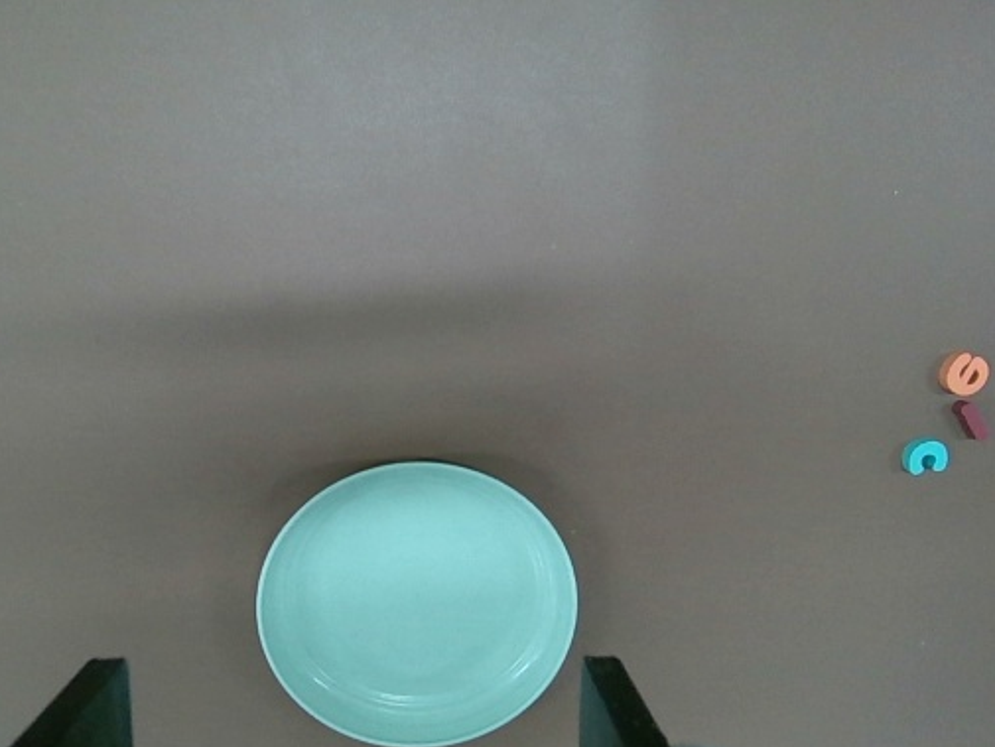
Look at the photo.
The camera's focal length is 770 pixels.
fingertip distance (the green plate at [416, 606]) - 336 mm
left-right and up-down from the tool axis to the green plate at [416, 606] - 17 mm right and 108 mm down
